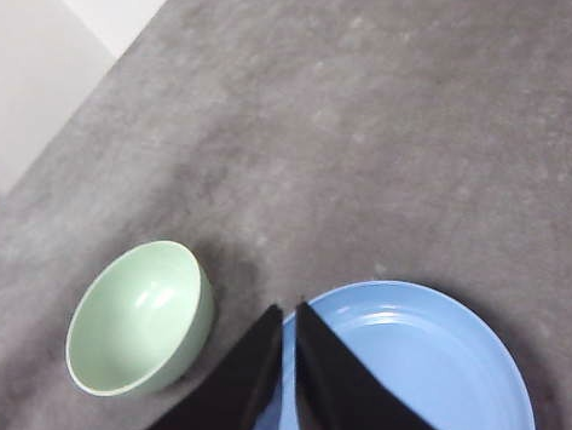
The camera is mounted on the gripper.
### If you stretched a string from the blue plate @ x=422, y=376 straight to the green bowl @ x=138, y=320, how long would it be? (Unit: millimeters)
270 millimeters

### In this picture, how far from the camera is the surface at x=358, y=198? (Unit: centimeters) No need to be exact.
49 centimeters

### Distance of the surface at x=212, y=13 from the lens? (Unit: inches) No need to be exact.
33 inches

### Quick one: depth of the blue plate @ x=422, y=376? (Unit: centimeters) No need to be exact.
37 centimeters

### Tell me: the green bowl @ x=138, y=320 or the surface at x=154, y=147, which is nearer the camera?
The green bowl @ x=138, y=320

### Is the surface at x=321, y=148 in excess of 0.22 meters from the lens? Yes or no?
Yes

